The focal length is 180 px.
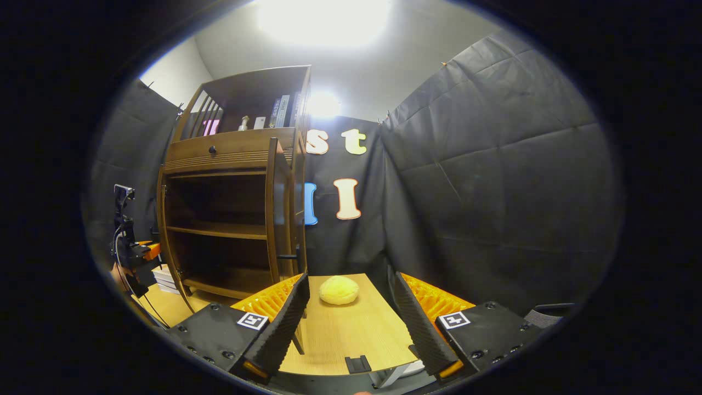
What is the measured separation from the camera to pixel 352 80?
147.4 cm

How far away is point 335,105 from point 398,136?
879mm

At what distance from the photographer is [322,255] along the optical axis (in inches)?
47.26

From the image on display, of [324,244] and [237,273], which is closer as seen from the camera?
[237,273]

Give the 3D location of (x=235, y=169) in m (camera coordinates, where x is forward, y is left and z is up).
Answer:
(0.454, 0.371, 0.113)

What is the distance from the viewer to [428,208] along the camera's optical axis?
2.610 feet

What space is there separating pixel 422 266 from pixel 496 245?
1.624 feet

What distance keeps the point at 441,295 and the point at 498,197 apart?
1.758 feet

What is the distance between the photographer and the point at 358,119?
1466 millimetres

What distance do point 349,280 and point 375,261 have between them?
55.8cm

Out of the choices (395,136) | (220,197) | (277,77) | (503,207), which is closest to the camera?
(503,207)

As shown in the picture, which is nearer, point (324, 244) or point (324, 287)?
point (324, 287)

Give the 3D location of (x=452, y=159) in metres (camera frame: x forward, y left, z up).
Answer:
(0.630, -0.418, 0.197)

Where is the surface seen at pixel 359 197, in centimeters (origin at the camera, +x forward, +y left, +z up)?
(130.6, -4.9, 3.0)

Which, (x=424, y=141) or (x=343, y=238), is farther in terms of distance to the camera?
(x=343, y=238)

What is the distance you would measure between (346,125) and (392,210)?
92.7 cm

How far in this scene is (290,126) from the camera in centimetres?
62.2

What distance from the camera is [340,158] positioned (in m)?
1.316

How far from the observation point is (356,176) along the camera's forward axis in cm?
131.2

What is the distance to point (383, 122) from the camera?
139.8cm

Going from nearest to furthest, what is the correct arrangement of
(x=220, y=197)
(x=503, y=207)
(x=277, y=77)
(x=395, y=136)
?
(x=503, y=207)
(x=277, y=77)
(x=220, y=197)
(x=395, y=136)

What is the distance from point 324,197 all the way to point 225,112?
0.971 meters

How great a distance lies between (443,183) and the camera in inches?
27.05
